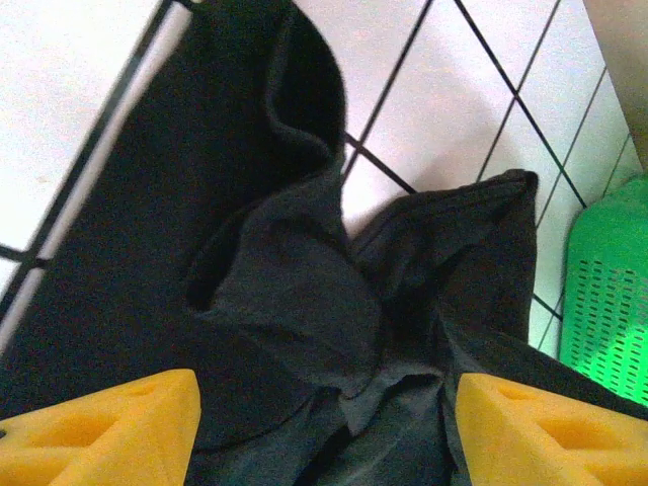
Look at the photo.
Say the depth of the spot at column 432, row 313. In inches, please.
About 7.9 inches.
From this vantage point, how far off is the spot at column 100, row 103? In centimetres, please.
Roughly 12.8 centimetres from the viewpoint.
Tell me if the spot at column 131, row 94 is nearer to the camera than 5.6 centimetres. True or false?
false
